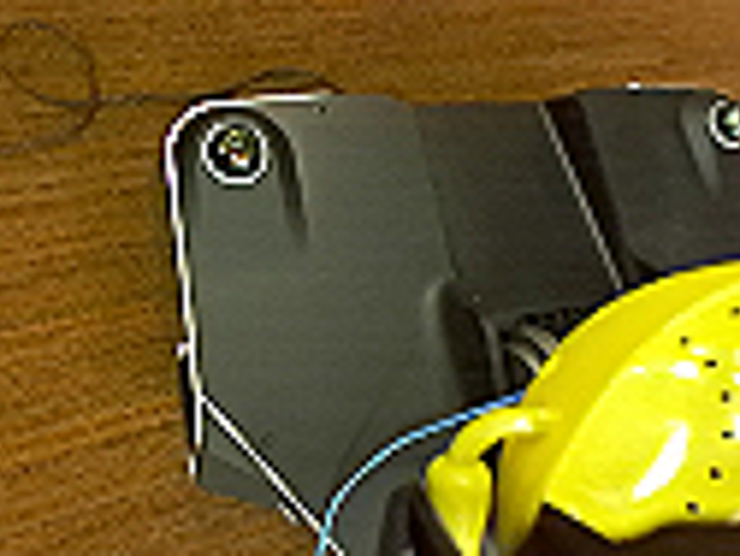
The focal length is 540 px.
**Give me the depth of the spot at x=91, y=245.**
26.7 inches

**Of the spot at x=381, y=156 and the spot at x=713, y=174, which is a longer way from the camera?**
the spot at x=713, y=174

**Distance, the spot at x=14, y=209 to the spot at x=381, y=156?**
19.1 inches

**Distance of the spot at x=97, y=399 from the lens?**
25.8 inches

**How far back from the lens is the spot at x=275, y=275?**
17.0 inches

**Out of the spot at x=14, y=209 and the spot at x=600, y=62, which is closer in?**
the spot at x=14, y=209

